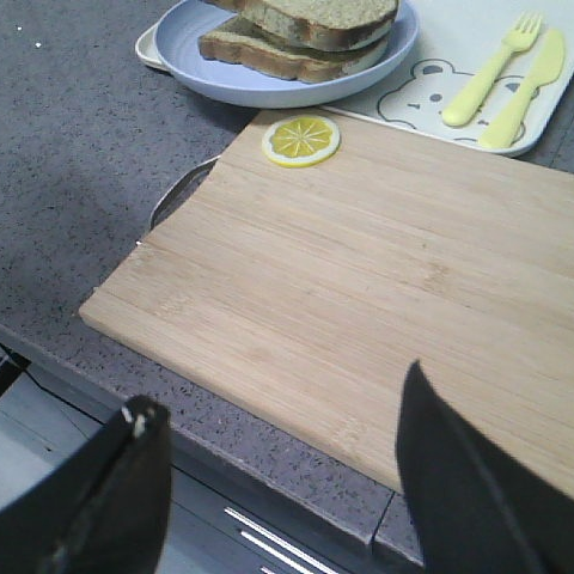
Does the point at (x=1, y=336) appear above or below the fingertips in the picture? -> above
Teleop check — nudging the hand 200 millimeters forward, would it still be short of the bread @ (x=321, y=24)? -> yep
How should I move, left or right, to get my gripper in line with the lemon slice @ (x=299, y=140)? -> right
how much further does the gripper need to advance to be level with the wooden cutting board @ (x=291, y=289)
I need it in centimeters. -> 23.5 centimeters
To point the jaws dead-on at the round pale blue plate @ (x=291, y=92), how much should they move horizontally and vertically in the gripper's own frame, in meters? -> right by 0.012 meters, up by 0.043 meters
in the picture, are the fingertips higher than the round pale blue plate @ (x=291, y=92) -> nope
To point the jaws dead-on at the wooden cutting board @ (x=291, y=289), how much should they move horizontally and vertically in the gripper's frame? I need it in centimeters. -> right by 1.0 centimeters, down by 6.5 centimeters
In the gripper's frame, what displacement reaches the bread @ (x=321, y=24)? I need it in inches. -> right by 1.3 inches, up by 3.5 inches, forward by 15.0 inches
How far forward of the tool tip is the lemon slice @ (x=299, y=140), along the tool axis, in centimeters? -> 34.8 centimeters
